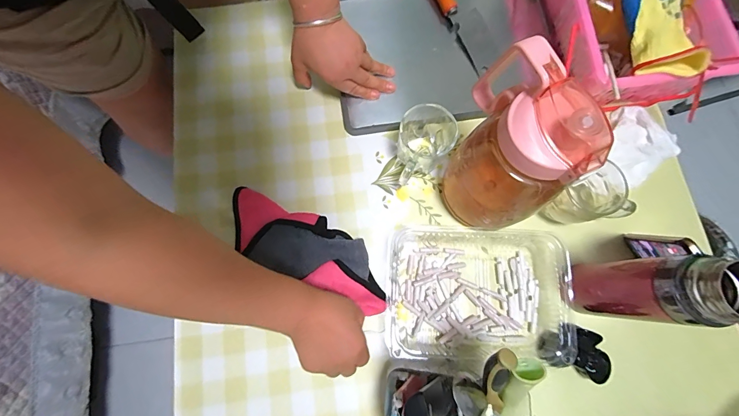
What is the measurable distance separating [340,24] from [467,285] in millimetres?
391

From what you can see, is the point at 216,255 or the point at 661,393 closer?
the point at 216,255

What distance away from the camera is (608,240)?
0.498 meters

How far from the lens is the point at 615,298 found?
43.2 centimetres

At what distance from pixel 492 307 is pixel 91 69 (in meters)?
0.642

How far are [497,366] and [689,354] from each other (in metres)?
0.372

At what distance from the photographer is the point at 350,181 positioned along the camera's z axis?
51.4 cm

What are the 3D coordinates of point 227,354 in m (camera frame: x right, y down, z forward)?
(-0.188, 0.194, 0.456)

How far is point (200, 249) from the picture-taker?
0.300 m

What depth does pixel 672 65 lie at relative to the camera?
0.433 m

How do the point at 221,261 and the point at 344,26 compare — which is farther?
the point at 344,26

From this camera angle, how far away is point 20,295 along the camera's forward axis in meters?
0.665

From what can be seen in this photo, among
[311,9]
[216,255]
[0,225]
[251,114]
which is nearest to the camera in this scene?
[0,225]

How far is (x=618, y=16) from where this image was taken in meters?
0.469

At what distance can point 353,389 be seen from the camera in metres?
0.443

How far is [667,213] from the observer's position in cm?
53.9

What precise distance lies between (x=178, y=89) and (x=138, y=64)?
6.9cm

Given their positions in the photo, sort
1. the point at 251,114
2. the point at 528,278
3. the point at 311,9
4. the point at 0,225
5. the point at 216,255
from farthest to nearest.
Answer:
the point at 251,114
the point at 528,278
the point at 311,9
the point at 216,255
the point at 0,225

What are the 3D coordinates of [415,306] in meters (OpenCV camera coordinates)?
(0.062, 0.134, 0.465)

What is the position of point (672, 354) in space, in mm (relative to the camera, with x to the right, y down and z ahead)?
(415, 200, 471)

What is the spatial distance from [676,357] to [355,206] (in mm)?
488

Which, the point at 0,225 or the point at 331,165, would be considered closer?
the point at 0,225

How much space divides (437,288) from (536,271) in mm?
142
